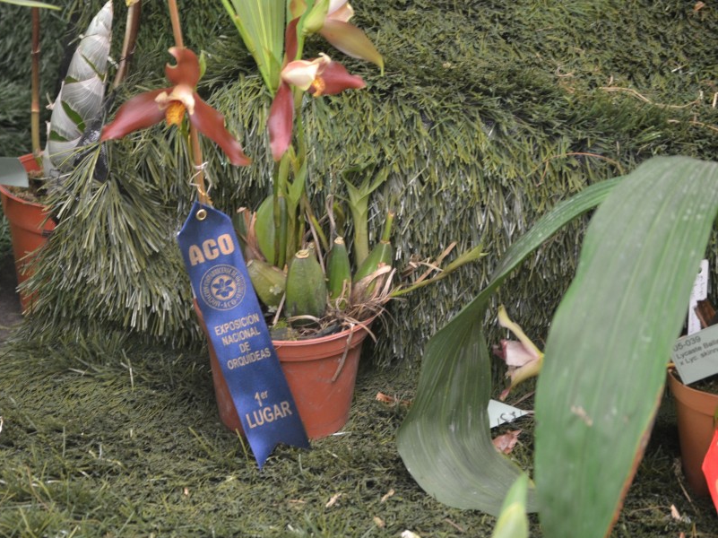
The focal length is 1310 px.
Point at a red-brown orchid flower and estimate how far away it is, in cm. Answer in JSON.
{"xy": [176, 108], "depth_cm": 93.4}
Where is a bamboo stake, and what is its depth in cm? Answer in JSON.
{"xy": [35, 85], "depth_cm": 122.5}
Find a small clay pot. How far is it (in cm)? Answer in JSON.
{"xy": [307, 378], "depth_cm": 101.4}
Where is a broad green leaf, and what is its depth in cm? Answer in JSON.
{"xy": [466, 389], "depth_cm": 93.8}
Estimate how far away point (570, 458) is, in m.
0.729
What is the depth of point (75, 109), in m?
1.169
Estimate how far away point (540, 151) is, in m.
1.043
